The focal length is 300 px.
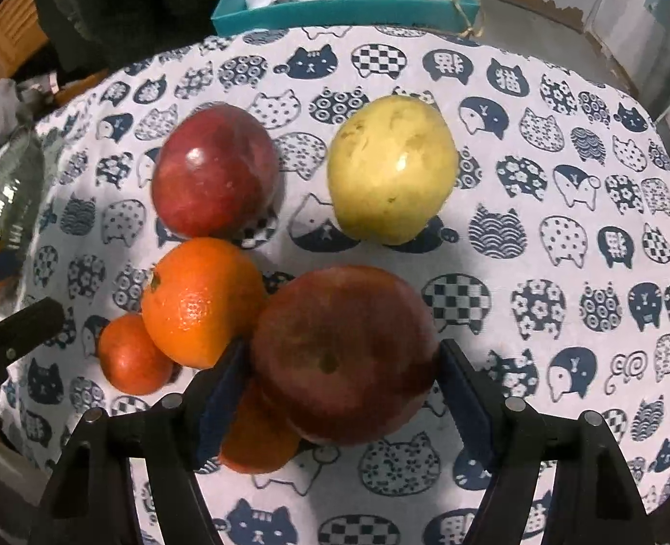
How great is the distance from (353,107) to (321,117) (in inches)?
0.90

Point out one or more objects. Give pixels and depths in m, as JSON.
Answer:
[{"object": "yellow-green guava", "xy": [394, 172], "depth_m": 0.116}, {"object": "dull red apple", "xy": [346, 356], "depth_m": 0.088}, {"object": "shiny red apple", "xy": [215, 172], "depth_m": 0.117}]

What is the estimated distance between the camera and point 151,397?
14.6cm

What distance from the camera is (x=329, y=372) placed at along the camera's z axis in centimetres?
8.8

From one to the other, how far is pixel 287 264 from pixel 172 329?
0.248 feet

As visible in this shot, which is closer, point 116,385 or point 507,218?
point 116,385

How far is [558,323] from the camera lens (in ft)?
0.462

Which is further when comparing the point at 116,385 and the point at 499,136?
the point at 499,136

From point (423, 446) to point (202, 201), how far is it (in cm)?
16.0

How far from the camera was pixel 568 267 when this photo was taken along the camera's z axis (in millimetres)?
148

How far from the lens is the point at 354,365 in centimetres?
8.7

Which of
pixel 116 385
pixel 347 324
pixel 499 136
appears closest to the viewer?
pixel 347 324

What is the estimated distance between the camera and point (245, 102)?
19.0 centimetres

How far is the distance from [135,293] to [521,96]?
0.313 meters

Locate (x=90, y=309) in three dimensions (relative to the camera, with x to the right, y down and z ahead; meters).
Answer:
(-0.174, 0.027, 0.158)

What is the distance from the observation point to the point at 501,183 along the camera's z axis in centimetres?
16.6

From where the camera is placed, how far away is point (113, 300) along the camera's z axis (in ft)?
0.529

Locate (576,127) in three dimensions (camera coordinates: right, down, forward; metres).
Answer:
(0.198, -0.119, 0.162)
